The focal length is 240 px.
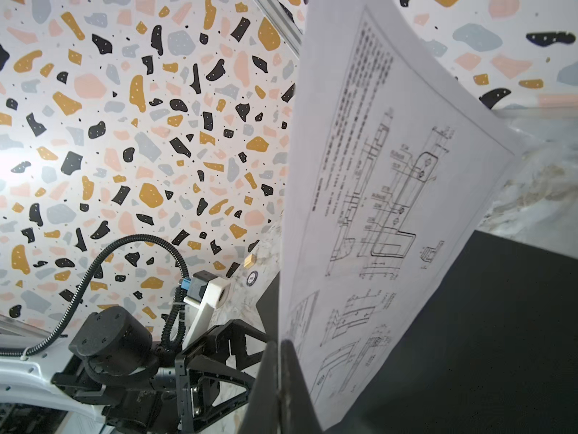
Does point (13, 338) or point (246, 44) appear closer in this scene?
point (13, 338)

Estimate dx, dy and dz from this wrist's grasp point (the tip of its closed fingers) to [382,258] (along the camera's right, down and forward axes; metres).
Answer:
(0.055, -0.029, 0.039)

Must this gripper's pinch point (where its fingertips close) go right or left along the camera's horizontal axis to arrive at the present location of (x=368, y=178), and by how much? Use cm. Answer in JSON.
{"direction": "right", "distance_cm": 3.7}

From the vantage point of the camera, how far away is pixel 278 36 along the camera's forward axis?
62.2cm

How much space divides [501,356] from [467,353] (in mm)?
26

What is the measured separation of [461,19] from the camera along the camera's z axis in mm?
336

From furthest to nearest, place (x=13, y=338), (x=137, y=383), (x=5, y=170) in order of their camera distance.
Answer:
(x=5, y=170) > (x=13, y=338) > (x=137, y=383)

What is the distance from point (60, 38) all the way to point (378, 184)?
2.489 feet

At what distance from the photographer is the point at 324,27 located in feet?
0.218

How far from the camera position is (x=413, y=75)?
9.5cm

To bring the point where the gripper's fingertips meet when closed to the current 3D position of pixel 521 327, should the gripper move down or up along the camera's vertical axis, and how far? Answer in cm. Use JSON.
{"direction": "down", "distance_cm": 4.4}

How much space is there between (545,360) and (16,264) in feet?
3.265

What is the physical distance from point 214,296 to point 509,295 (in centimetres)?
31.8

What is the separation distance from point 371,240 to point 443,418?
221 mm

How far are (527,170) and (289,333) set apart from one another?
14.21 inches

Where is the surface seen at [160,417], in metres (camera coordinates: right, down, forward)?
(-0.242, 0.353, 0.450)

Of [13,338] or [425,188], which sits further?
[13,338]

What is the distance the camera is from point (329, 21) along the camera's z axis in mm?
67

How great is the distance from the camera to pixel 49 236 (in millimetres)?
604

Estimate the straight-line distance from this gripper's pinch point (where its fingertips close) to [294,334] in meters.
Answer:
0.015

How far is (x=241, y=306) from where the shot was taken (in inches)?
23.02

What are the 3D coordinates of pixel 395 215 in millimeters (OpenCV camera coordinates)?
(53, -1, 124)

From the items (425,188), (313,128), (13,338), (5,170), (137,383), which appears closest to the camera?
(313,128)

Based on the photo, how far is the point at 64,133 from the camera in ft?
1.821

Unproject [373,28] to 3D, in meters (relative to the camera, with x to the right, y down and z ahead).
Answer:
(0.027, -0.056, 0.077)

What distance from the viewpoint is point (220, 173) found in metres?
0.687

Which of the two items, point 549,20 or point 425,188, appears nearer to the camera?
point 425,188
